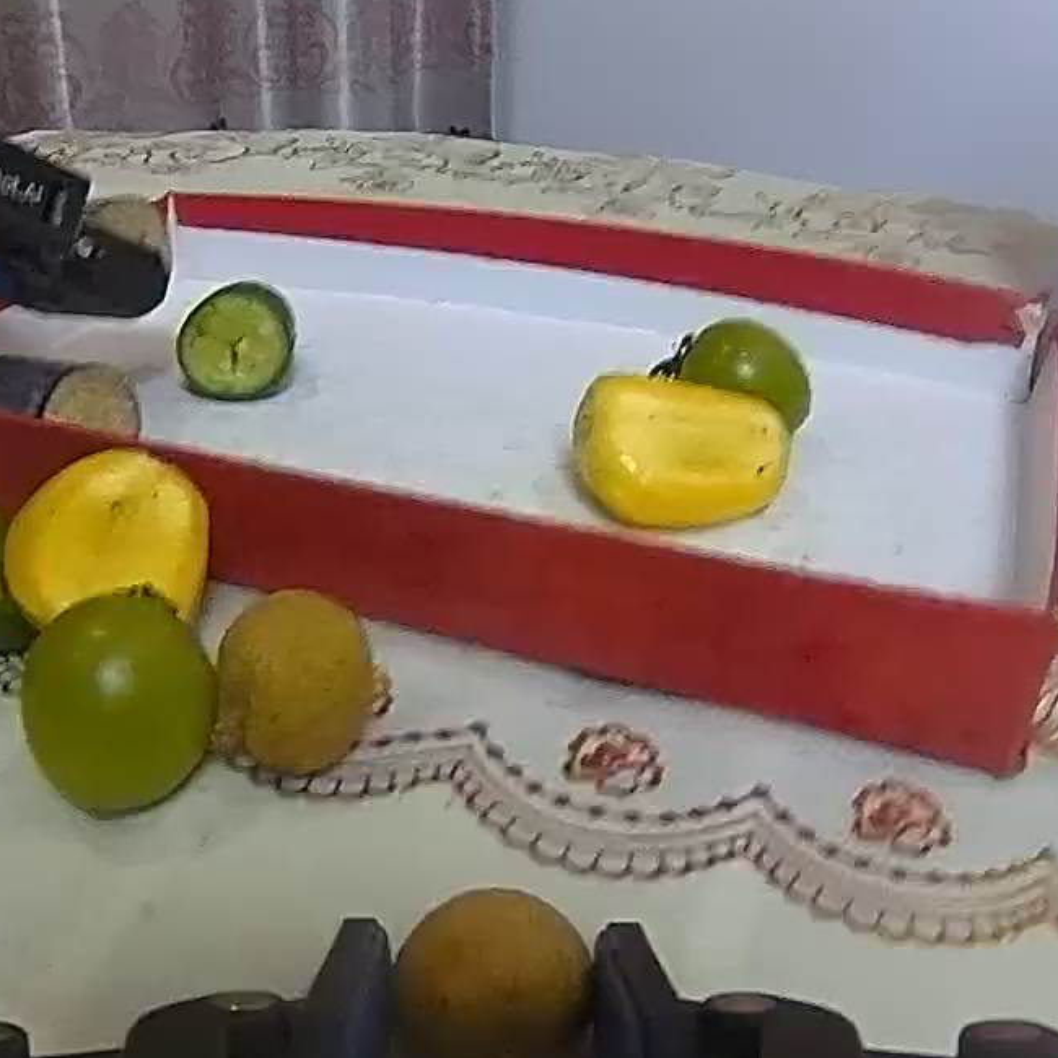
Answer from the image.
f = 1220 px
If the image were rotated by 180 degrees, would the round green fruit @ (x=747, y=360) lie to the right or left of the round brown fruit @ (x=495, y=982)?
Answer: left
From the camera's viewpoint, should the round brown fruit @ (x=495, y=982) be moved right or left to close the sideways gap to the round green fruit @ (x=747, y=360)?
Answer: right
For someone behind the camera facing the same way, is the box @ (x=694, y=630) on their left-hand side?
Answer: no
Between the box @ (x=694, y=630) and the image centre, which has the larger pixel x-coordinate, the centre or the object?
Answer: the object
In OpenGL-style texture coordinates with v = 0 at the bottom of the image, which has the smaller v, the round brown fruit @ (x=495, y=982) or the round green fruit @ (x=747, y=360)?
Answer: the round brown fruit
